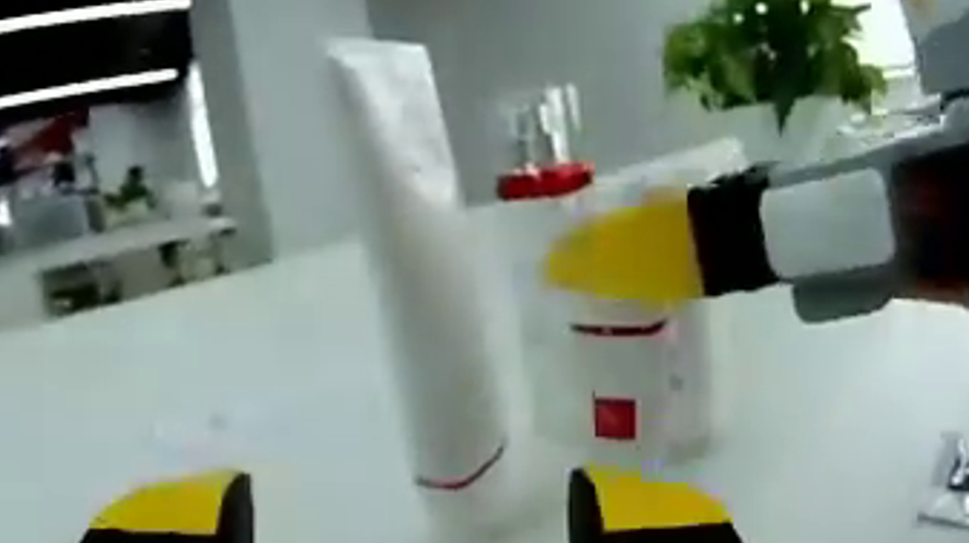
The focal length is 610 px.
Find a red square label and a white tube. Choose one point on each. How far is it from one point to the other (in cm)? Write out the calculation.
Red square label: at (616, 418), depth ≈ 24.6 cm
White tube: at (418, 245), depth ≈ 19.8 cm
Offset in the image plane ≈ 12.2 cm
Depth offset = 24.6 - 19.8 = 4.8 cm
Total distance = sqrt(offset in the image plane^2 + depth offset^2) = sqrt(12.2^2 + 4.8^2) = 13.1 cm
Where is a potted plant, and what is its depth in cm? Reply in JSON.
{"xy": [772, 58], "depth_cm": 74.4}
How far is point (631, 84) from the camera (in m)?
2.541
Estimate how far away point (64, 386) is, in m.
0.487
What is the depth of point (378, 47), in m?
0.202
